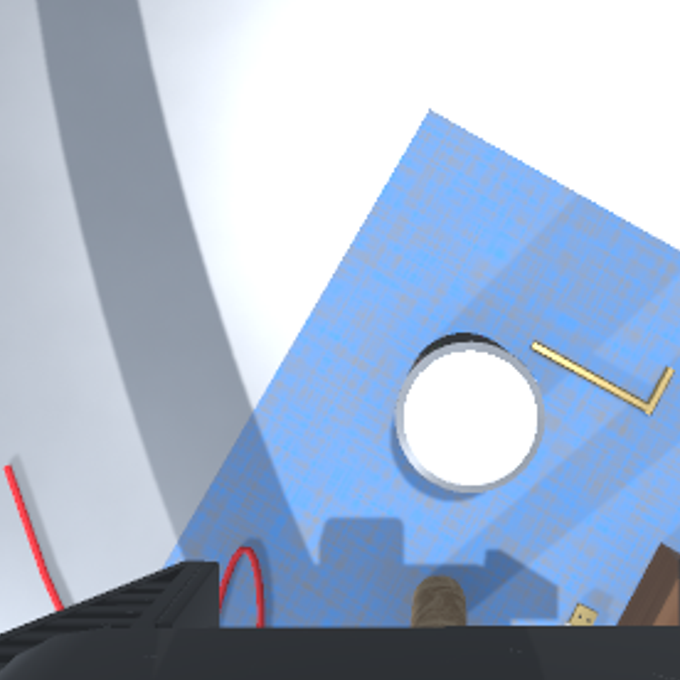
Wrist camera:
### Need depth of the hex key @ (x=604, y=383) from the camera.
I'd say 20 in.

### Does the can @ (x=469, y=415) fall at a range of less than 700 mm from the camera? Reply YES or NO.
YES

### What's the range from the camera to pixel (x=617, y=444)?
Roughly 20 in from the viewpoint.

